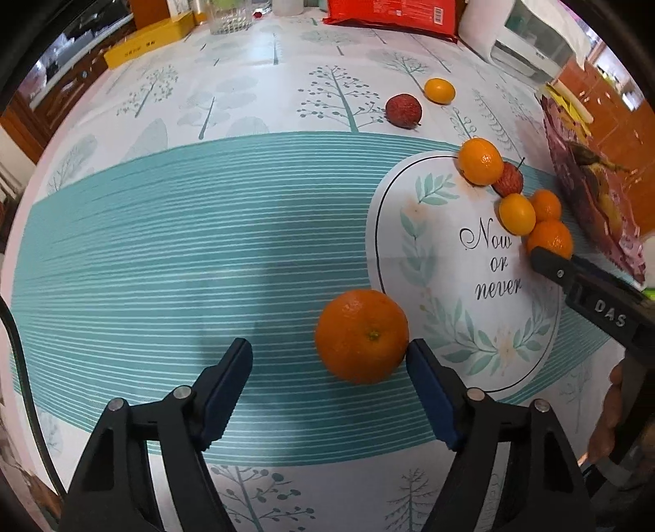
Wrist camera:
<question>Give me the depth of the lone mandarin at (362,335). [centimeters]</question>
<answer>10.3</answer>
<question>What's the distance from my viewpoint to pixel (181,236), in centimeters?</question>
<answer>14.2</answer>
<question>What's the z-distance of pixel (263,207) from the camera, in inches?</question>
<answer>6.0</answer>
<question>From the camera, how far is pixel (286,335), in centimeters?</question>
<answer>13.3</answer>
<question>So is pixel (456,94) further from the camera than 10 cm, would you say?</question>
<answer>yes</answer>
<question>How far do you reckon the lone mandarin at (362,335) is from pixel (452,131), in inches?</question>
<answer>8.7</answer>
